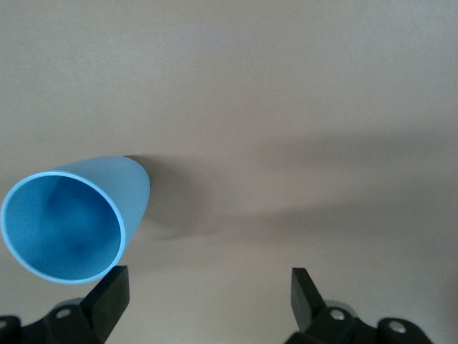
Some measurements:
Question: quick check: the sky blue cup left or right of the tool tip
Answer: left

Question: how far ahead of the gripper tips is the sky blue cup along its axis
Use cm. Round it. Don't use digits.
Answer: eight centimetres

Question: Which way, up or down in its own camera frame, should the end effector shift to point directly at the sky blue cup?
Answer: up

